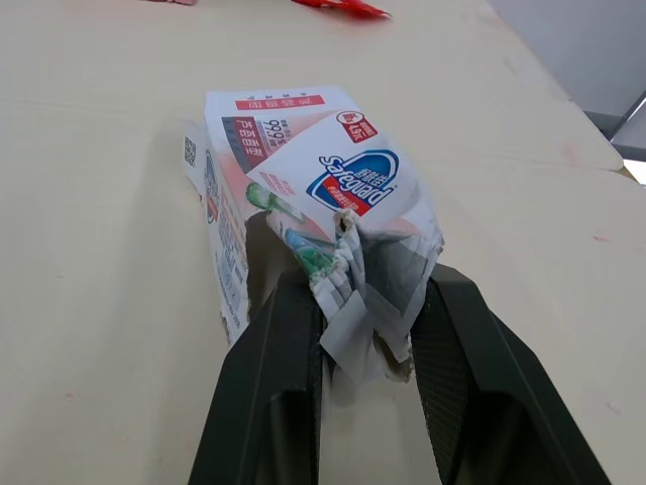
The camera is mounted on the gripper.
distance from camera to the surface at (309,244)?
~7.7 centimeters.

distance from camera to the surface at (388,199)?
~8.8 centimeters.

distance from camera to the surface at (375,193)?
~9.1 centimeters.

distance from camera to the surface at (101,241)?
~12.1 centimeters.

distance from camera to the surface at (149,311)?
~10.5 centimeters.

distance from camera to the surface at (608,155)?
~21.0 centimeters.

